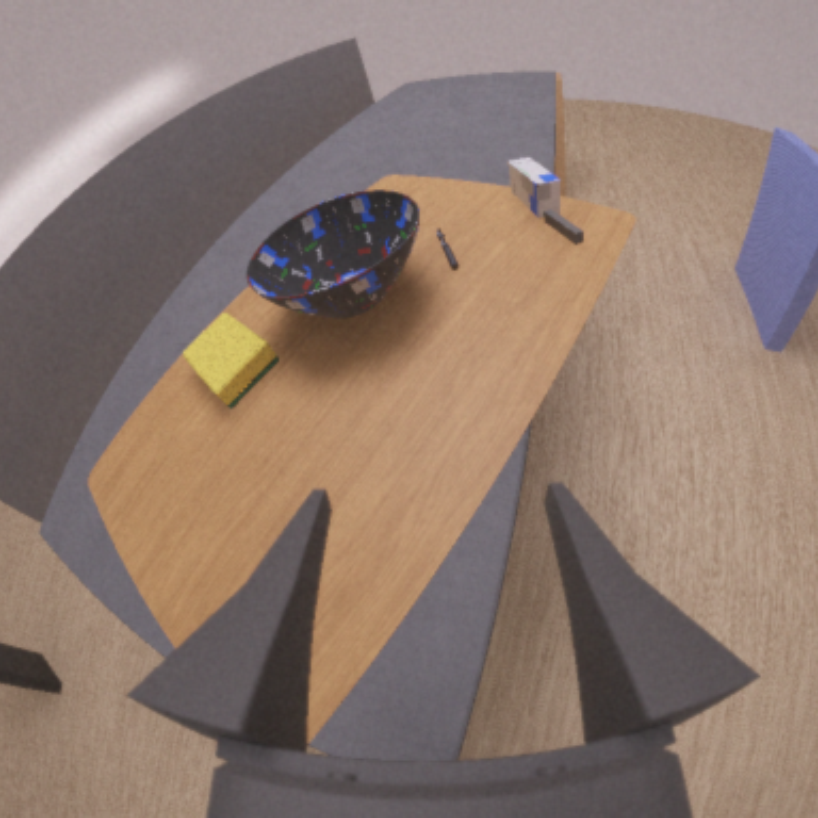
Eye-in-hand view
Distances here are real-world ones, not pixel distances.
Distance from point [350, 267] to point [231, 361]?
~6.6 inches
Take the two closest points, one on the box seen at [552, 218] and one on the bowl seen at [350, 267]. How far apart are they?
~6.1 inches
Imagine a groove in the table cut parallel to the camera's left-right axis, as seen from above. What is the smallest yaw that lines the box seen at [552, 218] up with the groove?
~68 deg
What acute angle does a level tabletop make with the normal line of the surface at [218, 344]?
~90 deg
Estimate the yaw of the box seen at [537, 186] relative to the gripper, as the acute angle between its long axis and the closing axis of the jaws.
~77 deg
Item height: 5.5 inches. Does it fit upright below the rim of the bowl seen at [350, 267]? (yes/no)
No
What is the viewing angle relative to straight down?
~36 deg
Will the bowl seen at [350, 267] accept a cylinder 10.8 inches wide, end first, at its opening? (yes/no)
No
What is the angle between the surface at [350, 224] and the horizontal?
~57 deg
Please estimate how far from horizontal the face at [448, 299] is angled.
~0 deg
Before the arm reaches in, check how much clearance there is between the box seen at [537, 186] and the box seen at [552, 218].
~0.3 inches
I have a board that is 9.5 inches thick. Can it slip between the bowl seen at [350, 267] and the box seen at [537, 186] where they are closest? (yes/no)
No
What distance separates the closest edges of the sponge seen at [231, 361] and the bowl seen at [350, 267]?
~1.4 inches
